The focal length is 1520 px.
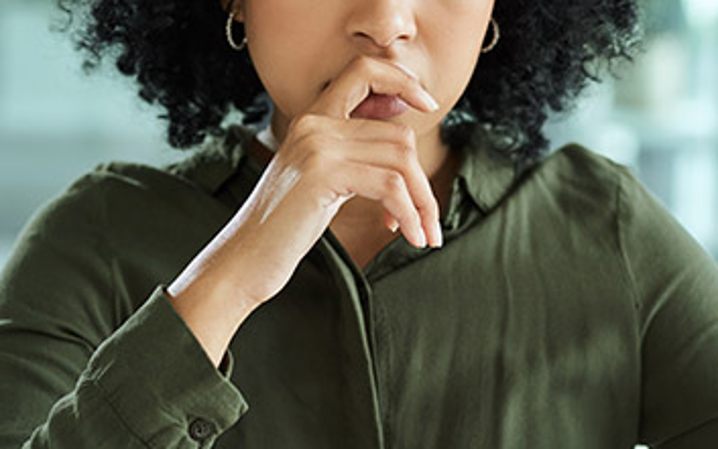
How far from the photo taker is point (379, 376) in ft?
4.08

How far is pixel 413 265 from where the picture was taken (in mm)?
1270

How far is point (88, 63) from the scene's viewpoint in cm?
147

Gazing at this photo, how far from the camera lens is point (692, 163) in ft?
10.9

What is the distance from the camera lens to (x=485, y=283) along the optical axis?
50.1 inches

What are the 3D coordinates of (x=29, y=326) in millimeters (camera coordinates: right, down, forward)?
(-263, 80, 1228)

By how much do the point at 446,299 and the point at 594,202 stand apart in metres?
0.17

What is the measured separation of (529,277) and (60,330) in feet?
1.27

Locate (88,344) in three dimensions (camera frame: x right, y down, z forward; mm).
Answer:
(-217, 96, 1237)

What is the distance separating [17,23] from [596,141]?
126cm

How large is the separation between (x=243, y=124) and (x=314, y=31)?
0.28 m

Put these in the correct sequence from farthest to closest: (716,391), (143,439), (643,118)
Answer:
(643,118), (716,391), (143,439)

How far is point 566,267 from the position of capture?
129cm

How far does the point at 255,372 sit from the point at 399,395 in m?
0.12

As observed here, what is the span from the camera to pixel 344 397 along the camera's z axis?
1243 millimetres

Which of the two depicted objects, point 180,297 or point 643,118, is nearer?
point 180,297

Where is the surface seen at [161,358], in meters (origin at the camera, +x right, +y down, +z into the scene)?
(-0.13, 0.09, 1.04)

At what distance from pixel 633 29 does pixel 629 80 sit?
182 cm

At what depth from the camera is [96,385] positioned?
104 cm

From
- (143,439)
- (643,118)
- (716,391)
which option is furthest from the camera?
(643,118)

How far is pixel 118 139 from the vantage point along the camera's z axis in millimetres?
3250

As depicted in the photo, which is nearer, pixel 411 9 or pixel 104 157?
pixel 411 9
